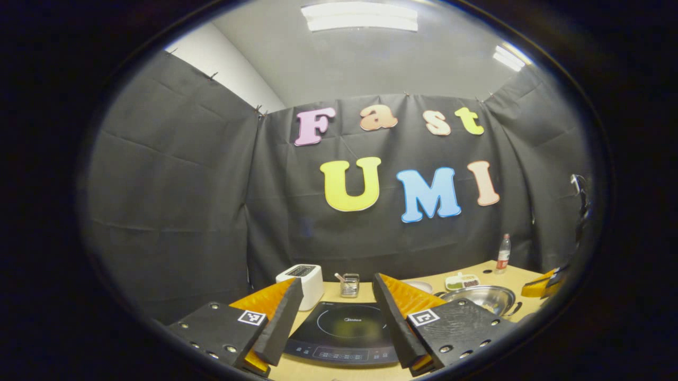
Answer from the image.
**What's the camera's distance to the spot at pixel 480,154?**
32 inches

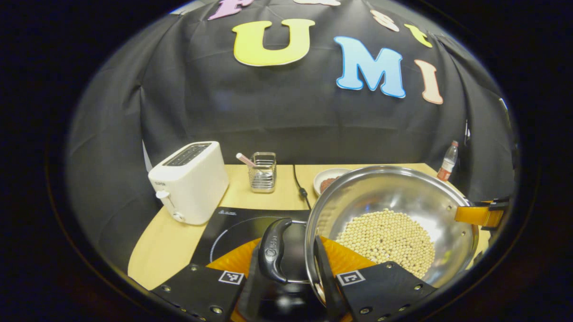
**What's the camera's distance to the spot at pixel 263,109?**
22 inches

